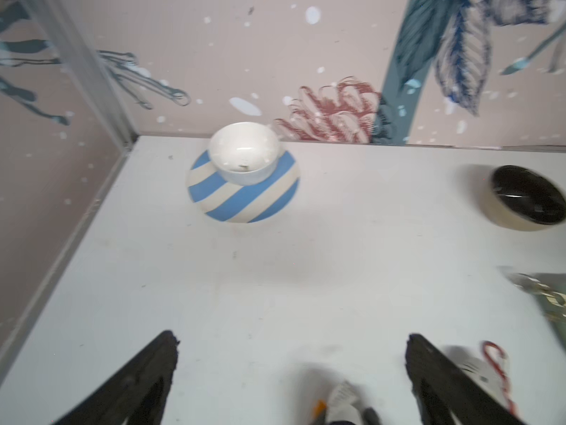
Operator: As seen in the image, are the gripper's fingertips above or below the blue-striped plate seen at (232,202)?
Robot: below
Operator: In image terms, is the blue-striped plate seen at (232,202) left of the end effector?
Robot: yes
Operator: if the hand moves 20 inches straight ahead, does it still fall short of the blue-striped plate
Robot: no
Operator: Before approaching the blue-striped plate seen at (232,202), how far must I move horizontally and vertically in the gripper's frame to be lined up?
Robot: left 4.1 inches, then down 3.6 inches
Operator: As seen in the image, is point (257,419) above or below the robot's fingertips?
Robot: below
